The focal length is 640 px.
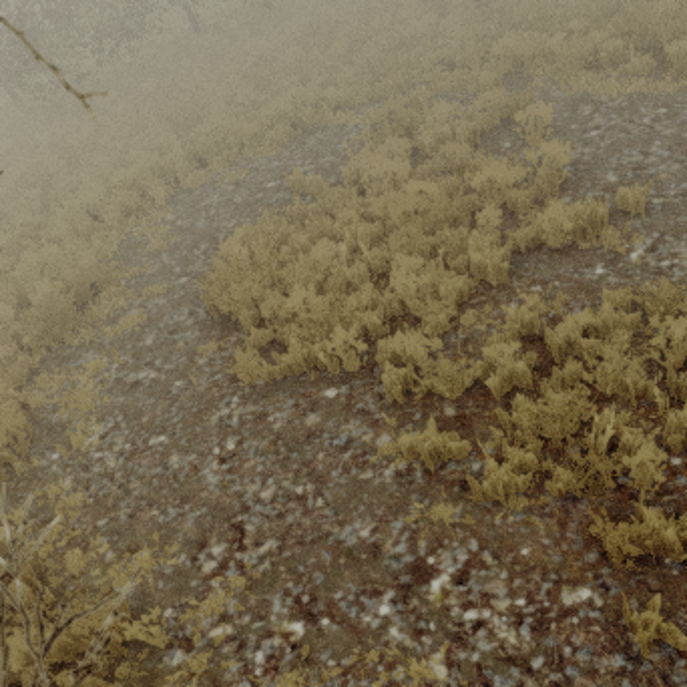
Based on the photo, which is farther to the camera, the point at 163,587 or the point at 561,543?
the point at 163,587

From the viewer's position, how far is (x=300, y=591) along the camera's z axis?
17.5 ft

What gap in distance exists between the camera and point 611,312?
681 centimetres

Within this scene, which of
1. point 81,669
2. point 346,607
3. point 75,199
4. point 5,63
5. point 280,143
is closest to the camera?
point 81,669

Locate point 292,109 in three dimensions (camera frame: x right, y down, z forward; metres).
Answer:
(-1.31, -5.54, 16.48)

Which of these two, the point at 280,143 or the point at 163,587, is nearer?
the point at 163,587

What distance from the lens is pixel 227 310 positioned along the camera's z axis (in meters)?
9.08

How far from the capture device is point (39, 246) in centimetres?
1319

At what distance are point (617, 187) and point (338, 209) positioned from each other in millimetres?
4171

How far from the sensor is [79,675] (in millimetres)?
2672

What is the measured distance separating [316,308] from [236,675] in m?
4.32

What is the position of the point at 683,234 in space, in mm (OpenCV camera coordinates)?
(4036, -1236, 8152)

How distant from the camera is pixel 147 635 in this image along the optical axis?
5.06m

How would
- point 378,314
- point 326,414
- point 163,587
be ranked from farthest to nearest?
point 378,314 → point 326,414 → point 163,587

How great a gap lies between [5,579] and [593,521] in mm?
4340

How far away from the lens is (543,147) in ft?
31.7

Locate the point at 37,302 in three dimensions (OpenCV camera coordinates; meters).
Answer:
(-5.00, -0.62, 10.38)

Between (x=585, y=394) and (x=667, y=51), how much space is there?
8.30m

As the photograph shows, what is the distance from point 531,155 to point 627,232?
199 centimetres

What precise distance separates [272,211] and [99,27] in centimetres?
1643

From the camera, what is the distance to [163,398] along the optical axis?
8.28 metres

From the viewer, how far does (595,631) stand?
446 centimetres

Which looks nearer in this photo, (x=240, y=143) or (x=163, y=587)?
(x=163, y=587)
